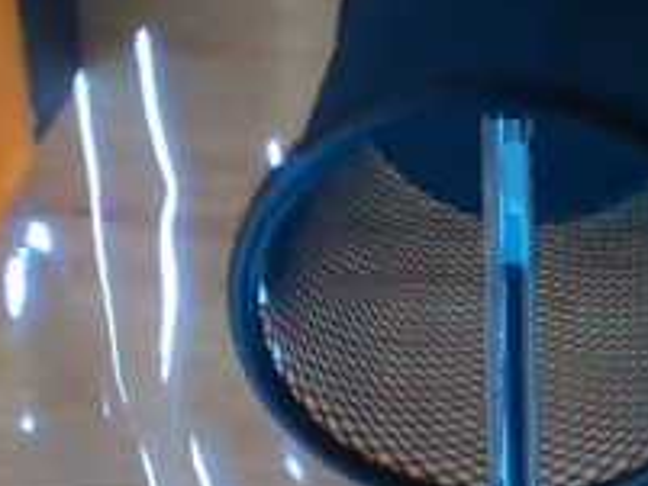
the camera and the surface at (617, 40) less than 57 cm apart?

Yes

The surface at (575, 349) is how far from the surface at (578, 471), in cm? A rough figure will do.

4

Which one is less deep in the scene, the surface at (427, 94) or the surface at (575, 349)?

surface at (427, 94)

